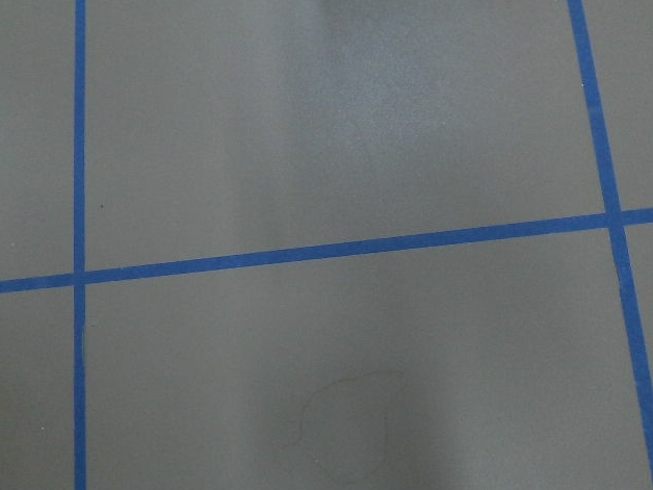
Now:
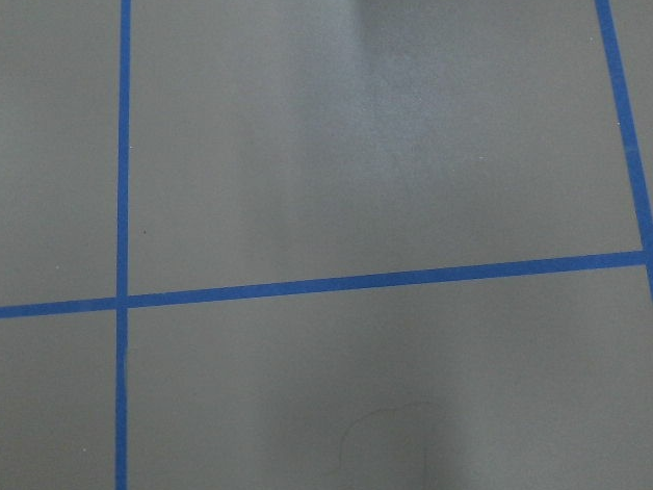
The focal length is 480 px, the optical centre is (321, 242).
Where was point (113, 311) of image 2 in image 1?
[71, 287]
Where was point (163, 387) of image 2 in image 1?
[123, 363]
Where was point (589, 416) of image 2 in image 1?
[551, 381]
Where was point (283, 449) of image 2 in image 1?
[245, 423]
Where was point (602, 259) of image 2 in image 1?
[565, 223]
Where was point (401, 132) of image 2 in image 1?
[363, 98]
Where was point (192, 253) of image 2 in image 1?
[151, 226]
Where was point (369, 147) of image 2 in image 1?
[330, 113]
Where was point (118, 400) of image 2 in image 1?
[77, 377]
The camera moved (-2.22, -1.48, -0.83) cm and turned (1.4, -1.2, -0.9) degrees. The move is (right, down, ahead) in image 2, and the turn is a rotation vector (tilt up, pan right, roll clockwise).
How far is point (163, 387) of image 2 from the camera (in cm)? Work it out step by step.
In image 1: (123, 363)
Lens distortion: small
Corrected for the turn = (123, 363) rotated by (-1.4, 1.2, 0.9) degrees = (131, 371)
Parallax in x = 131 - 163 = -32 px
Pixels from centre = 131 - 321 = -190 px
Depth = (focal length * move right - pixels from centre * move ahead) / parallax = (480 * (-2.22) - (-190) * (-0.83)) / (-32) = (-1065.6 - 157.7) / (-32) = -1223.3 / (-32) = 38.2 cm
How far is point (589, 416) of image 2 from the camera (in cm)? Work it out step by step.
In image 1: (551, 381)
Lens distortion: small
Corrected for the turn = (551, 381) rotated by (-1.4, 1.2, 0.9) degrees = (563, 399)
Parallax in x = 563 - 589 = -26 px
Pixels from centre = 563 - 321 = 242 px
Depth = (focal length * move right - pixels from centre * move ahead) / parallax = (480 * (-2.22) - 242 * (-0.83)) / (-26) = (-1065.6 - (-200.86)) / (-26) = -864.74 / (-26) = 33.3 cm
